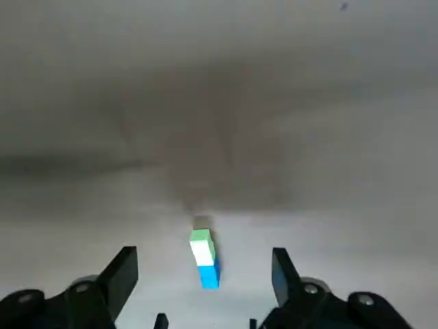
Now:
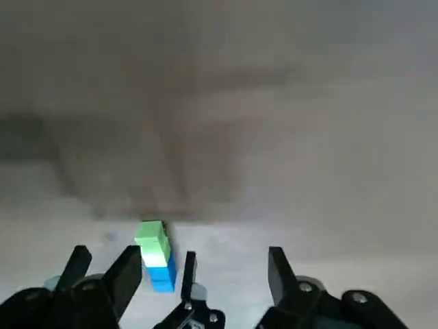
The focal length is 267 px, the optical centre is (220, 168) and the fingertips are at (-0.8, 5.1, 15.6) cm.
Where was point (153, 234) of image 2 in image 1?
[203, 237]
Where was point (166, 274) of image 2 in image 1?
[212, 272]
